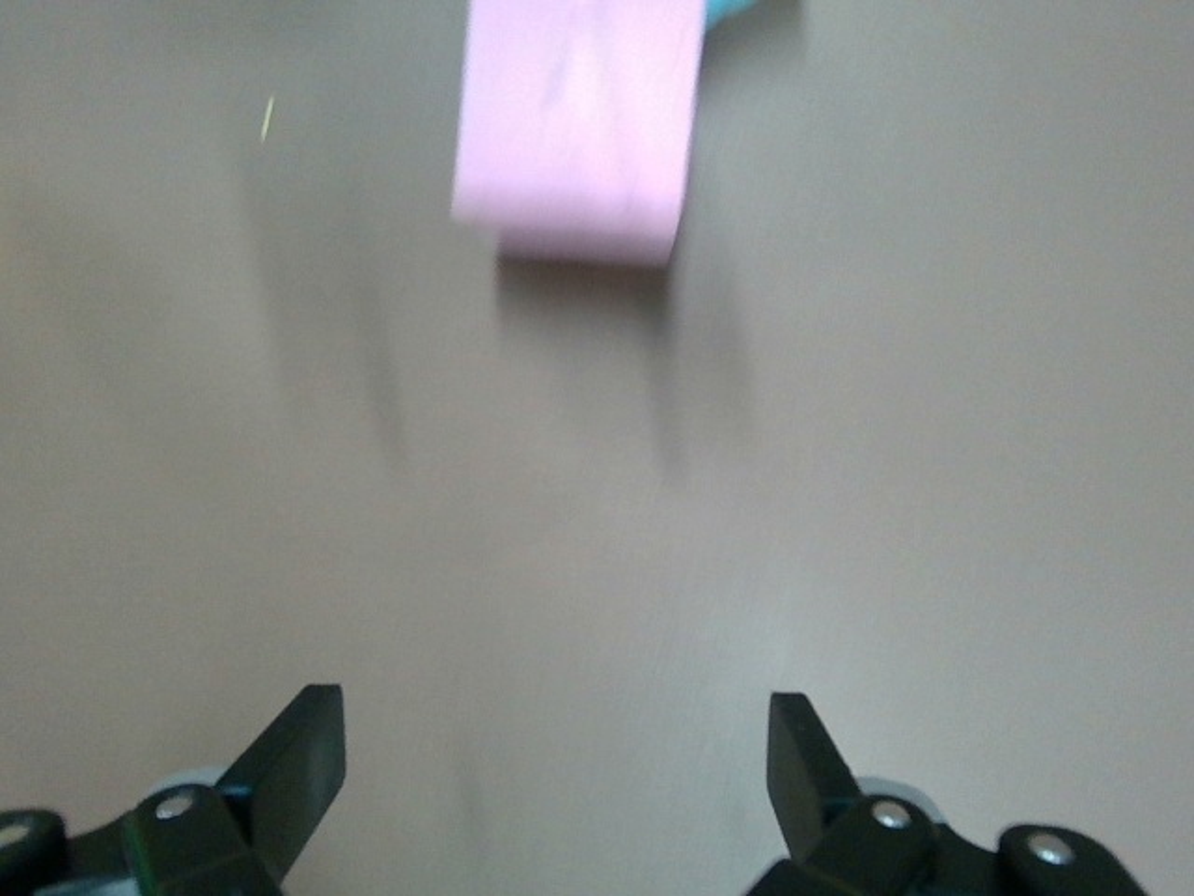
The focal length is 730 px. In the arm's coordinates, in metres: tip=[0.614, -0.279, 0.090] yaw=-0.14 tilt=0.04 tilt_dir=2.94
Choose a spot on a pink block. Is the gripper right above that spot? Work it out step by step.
Pink block: pixel (579, 103)
Spot straight below the gripper: (585, 607)
Error right in the picture ~ 0.006 m
Error up in the picture ~ 0.150 m
Picture right, in the arm's axes = (cos(yaw), sin(yaw)) = (cos(-0.14), sin(-0.14)) = (0.990, -0.140)
Picture up, in the arm's axes = (-sin(yaw), cos(yaw)) = (0.140, 0.990)
Move = error right * picture right + error up * picture up = 0.006 * (0.990, -0.140) + 0.150 * (0.140, 0.990) = (0.027, 0.148) m
Goal = tip + move = (0.614, -0.279) + (0.027, 0.148) = (0.641, -0.131) m
Distance to move = sqrt(0.027**2 + 0.148**2) = 0.150 m
Lined up (within 0.02 m)? 0.150 >= 0.02, so no
